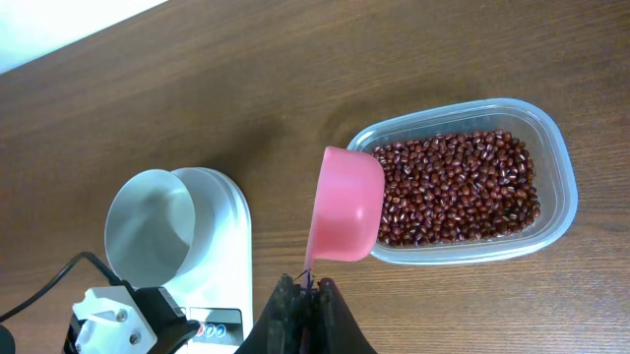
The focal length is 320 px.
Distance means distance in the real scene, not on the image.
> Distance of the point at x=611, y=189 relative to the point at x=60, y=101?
They're about 76.5 cm apart.
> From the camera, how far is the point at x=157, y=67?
48.4 cm, roughly.
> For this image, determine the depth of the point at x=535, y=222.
Depth: 24.2 cm.
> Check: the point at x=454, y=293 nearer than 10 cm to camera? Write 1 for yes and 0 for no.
0
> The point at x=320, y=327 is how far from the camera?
The depth is 6.4 cm.
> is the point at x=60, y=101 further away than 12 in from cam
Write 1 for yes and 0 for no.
1
